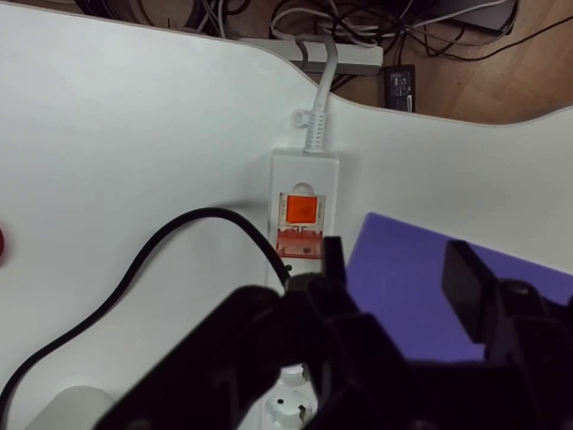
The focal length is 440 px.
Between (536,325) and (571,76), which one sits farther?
(571,76)

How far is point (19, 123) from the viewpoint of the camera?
1.098 ft

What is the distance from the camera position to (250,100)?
32.8cm

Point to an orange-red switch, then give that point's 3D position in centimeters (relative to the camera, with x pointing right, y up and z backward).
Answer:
[302,208], at (1.2, 0.5, -31.3)

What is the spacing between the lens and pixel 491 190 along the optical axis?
348 millimetres

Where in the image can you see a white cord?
[325, 81]

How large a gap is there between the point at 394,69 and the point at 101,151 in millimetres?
826

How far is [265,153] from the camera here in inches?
13.38

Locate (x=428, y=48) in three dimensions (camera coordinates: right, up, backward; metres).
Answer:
(0.334, 0.391, -1.009)

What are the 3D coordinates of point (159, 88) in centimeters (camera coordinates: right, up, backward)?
(-9.2, 9.2, -32.7)

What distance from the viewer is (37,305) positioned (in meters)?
0.380

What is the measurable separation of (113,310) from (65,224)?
82 millimetres

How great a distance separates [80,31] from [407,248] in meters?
0.293

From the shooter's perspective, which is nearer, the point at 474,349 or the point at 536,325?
the point at 536,325

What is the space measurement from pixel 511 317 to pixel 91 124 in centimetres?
31.9

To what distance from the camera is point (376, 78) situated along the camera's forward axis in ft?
3.450

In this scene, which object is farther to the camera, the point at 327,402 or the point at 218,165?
the point at 218,165

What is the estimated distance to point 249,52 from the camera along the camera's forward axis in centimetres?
31.8

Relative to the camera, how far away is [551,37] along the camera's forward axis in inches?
39.58
